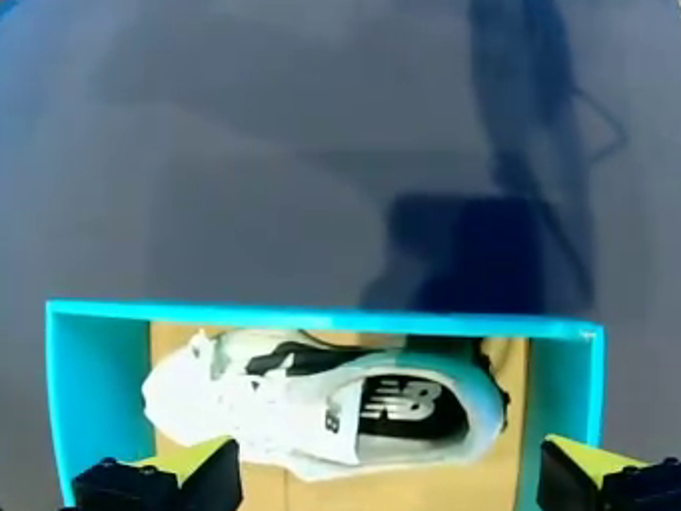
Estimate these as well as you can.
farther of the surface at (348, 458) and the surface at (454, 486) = the surface at (454, 486)
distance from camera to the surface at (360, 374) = 25.4cm
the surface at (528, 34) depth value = 36.0cm
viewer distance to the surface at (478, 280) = 34.1cm
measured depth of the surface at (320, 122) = 38.6cm
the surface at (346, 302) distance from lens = 36.0cm
